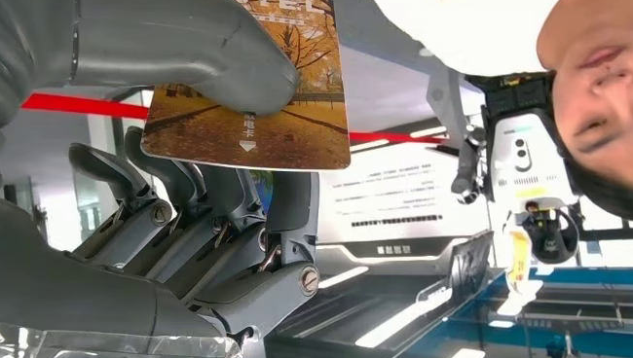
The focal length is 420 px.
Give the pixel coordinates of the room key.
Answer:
(318, 129)

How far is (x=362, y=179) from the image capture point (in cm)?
774.3

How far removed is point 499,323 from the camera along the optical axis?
12.878 feet

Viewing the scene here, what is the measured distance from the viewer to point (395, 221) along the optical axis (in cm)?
742.5

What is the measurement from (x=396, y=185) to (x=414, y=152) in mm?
639

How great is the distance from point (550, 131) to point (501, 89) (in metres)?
0.255

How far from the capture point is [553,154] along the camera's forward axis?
1.633m

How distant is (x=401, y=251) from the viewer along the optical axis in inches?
290.53

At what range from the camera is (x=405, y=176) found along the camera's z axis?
7.351 meters

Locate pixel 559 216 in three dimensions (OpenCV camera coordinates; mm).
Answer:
(967, 152, 1738)

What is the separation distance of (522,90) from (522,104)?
0.052m

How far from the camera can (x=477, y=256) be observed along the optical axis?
197.14 inches

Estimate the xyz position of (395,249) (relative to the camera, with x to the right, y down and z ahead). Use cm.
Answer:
(137.6, 124.5, 744.0)

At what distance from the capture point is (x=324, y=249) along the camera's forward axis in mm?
8120
